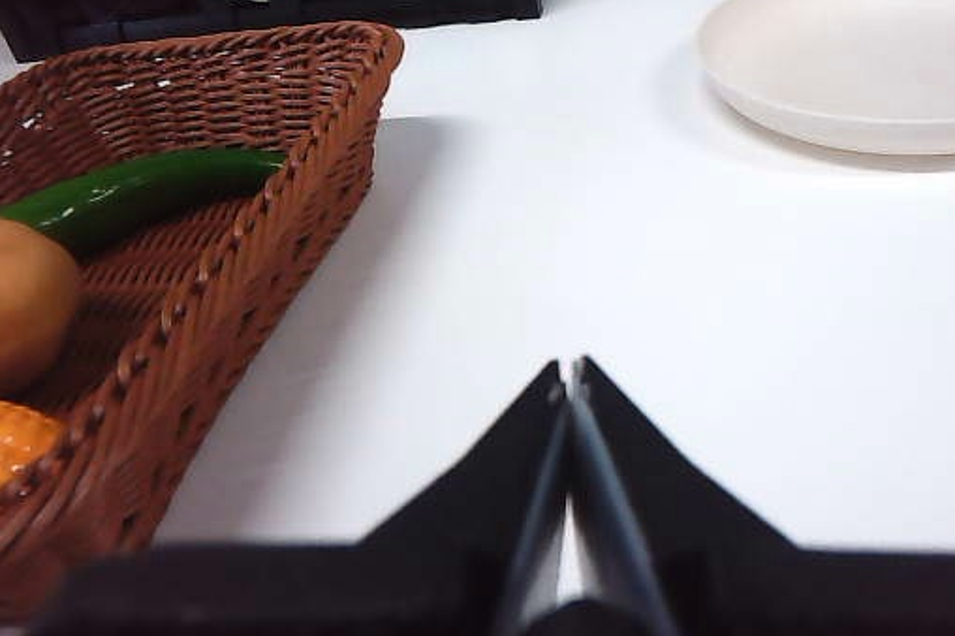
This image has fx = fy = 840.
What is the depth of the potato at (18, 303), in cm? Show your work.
Physical span ≈ 5.5 cm
Edges: (18, 224), (18, 390)
Apparent span = 390 - 224 = 166 px
Distance = focal length · physical span / apparent span = 840 · 5.5 / 166 = 27.8 cm
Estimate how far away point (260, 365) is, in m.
0.314
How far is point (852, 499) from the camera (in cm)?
23.0
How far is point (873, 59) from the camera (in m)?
0.442
